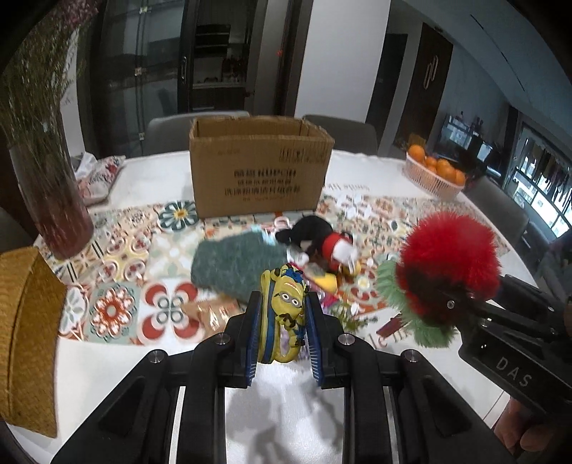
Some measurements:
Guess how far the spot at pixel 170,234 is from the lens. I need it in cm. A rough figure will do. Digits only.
34
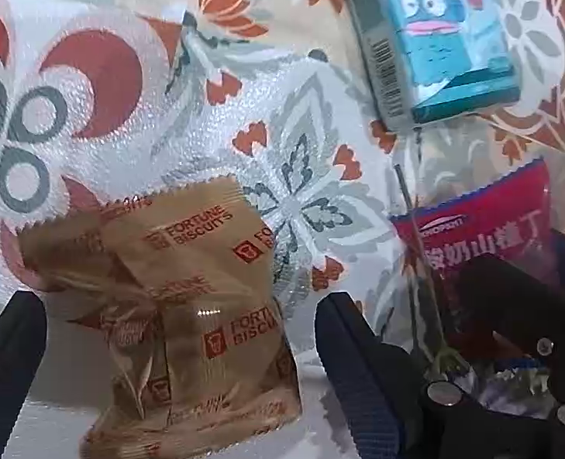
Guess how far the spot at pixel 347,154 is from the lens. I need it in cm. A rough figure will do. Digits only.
16
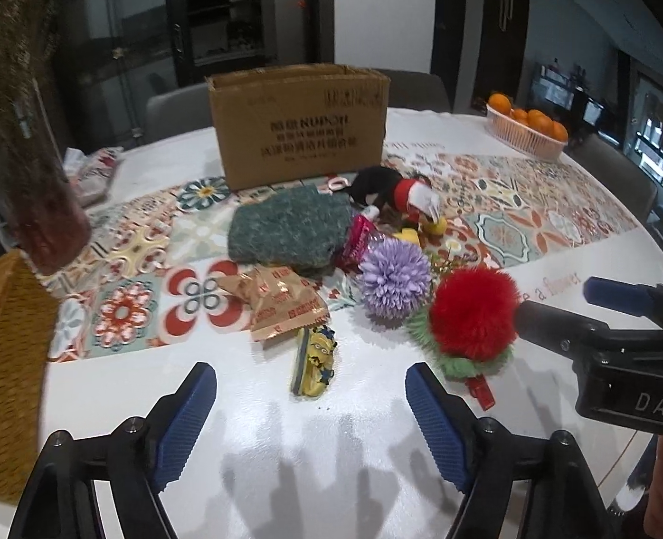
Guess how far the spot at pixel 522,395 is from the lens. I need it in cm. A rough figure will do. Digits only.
20
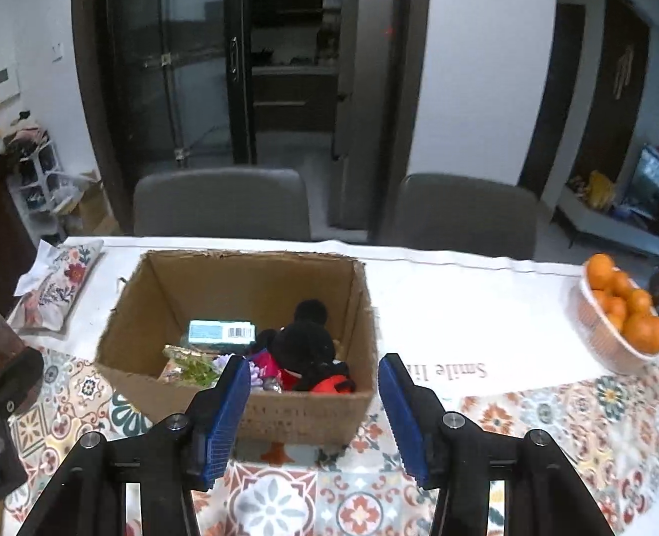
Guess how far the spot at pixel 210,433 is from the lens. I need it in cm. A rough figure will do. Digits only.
7
